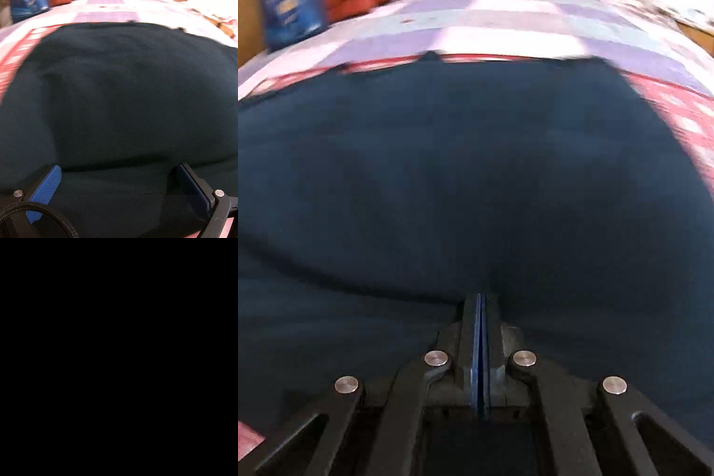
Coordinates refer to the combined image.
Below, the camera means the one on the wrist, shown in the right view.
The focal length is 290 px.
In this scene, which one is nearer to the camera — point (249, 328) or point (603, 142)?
point (249, 328)

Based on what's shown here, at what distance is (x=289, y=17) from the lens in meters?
0.63

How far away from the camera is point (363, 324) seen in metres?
0.12

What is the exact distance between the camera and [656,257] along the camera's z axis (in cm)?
11.9

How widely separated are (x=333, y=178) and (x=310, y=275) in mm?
58

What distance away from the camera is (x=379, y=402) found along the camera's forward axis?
6.4cm

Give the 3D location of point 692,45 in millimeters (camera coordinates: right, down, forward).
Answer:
(800, -705, 668)

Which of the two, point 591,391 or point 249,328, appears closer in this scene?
point 591,391

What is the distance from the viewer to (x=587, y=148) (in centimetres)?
15.4

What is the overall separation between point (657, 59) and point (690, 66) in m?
0.14

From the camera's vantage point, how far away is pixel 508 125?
0.17 meters

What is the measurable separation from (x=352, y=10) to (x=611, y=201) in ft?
3.93

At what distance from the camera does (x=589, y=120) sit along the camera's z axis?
17.0 cm

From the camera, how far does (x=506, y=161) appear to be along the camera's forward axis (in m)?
0.15

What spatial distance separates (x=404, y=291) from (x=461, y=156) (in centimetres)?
7.8

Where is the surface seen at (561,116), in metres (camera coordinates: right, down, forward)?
(0.055, -0.078, 0.172)

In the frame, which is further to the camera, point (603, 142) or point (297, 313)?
point (603, 142)
